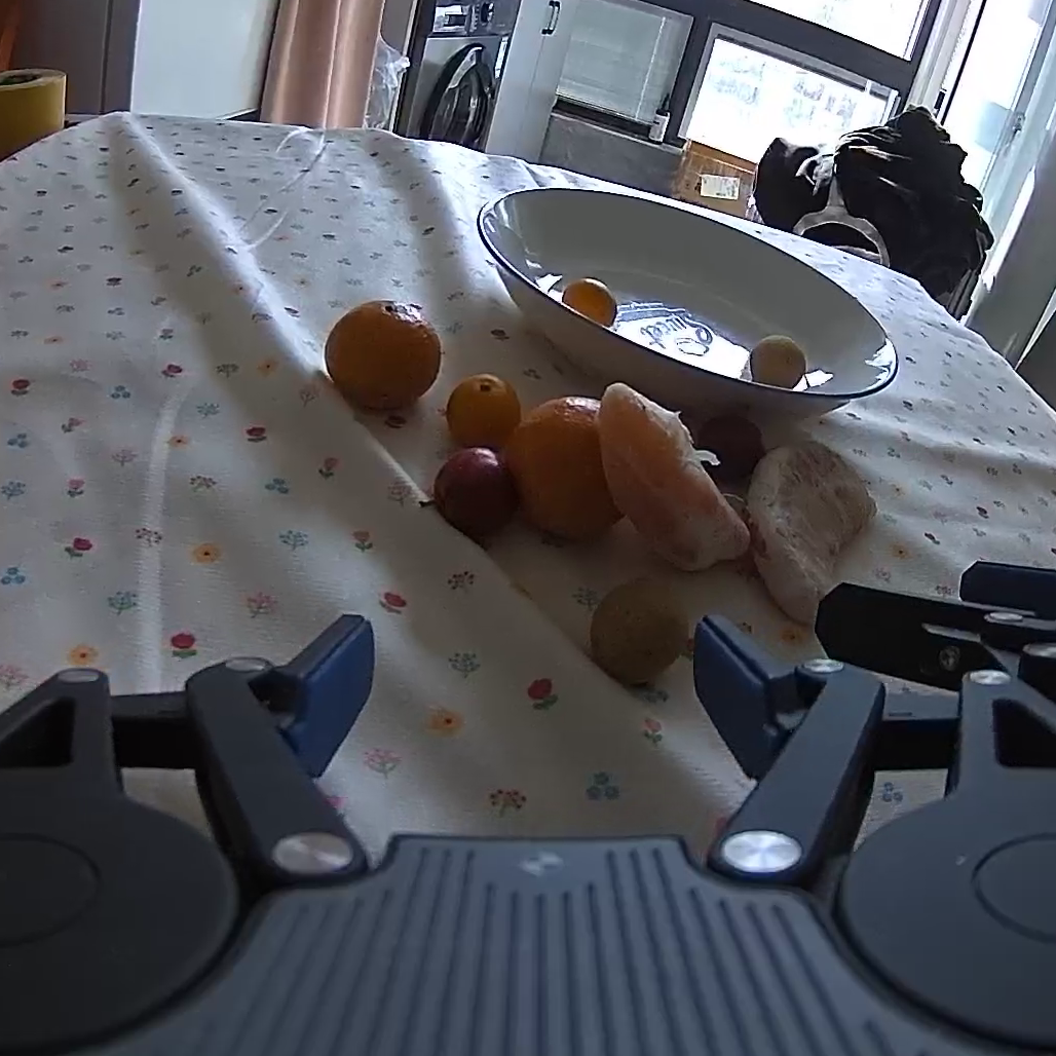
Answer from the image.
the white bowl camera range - 406 mm
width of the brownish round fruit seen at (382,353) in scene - 38 mm
